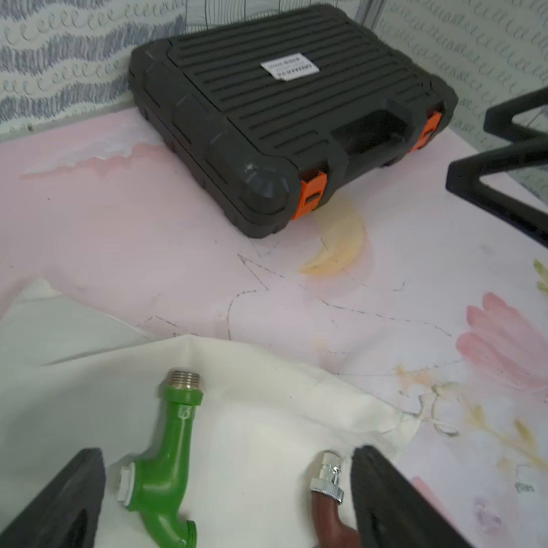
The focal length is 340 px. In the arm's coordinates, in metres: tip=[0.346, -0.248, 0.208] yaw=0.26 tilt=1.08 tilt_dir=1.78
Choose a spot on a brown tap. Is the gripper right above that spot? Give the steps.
Brown tap: at (339, 539)
Where the gripper would land: (201, 505)
Gap right in the image ≈ 0.095 m
Gap up in the image ≈ -0.019 m
Image right, in the arm's axes = (cos(yaw), sin(yaw)) = (cos(0.26), sin(0.26)) = (0.966, 0.257)
Image up, in the arm's axes = (-sin(yaw), cos(yaw)) = (-0.257, 0.966)
Move = gap right × image right + gap up × image up = 0.095 × (0.966, 0.257) + (-0.019) × (-0.257, 0.966) = (0.097, 0.006) m
Target = tip + move = (0.346, -0.248) + (0.097, 0.006) = (0.443, -0.242) m
Distance to move = √(0.097² + 0.006²) = 0.097 m
Lined up (within 0.02 m)? 0.097 ≥ 0.02, so no
